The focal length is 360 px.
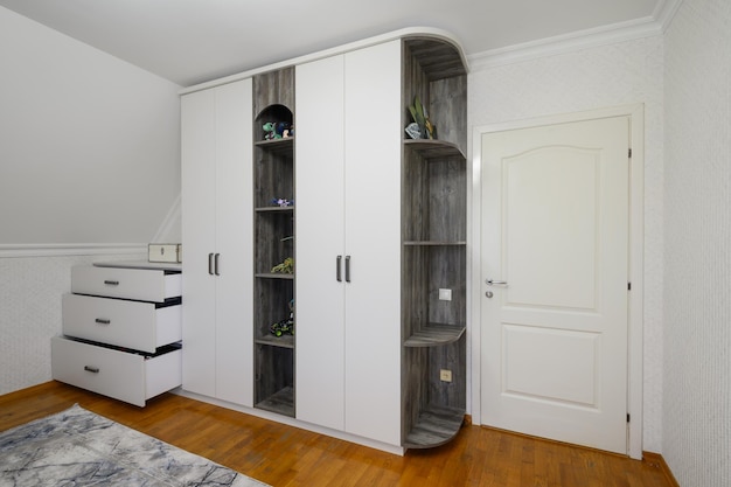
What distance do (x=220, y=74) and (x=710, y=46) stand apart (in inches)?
115

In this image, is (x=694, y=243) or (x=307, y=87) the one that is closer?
(x=694, y=243)

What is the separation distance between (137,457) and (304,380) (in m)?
0.99

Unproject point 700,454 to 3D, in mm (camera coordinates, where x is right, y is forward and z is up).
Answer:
(1501, 1596, -948)

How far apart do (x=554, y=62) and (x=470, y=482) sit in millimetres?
2533

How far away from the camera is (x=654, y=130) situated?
206 centimetres

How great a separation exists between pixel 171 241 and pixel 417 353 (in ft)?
9.43

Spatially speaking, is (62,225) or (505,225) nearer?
(505,225)

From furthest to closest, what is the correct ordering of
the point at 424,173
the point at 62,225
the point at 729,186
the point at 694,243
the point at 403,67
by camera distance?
the point at 62,225 → the point at 424,173 → the point at 403,67 → the point at 694,243 → the point at 729,186

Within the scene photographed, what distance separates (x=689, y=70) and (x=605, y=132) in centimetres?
47

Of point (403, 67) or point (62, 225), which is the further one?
point (62, 225)

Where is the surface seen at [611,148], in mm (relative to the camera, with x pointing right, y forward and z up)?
(1471, 2129, 566)

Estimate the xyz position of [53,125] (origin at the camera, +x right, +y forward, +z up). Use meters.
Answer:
(-2.10, 2.39, 0.79)

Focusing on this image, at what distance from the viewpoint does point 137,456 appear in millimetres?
2020

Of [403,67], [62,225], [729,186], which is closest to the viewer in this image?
[729,186]

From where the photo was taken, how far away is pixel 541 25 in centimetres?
210

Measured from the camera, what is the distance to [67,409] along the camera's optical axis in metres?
2.59

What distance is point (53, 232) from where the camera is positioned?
9.70 ft

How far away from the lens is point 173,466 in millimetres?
1939

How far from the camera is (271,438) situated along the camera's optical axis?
2.27 meters

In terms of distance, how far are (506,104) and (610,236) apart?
41.8 inches

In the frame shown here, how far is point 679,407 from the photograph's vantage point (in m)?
1.82

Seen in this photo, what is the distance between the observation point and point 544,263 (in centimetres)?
228
